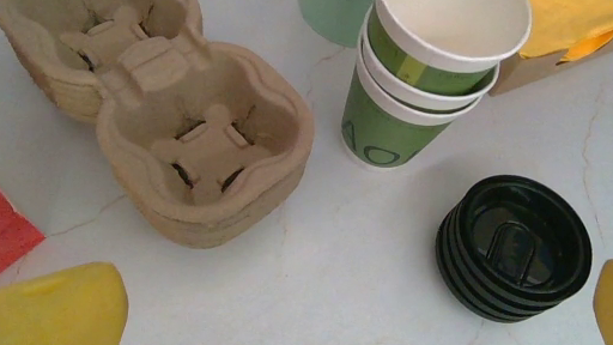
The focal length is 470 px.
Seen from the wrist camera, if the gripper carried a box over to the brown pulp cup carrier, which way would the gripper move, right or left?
left
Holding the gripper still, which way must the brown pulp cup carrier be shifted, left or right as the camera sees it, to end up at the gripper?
right
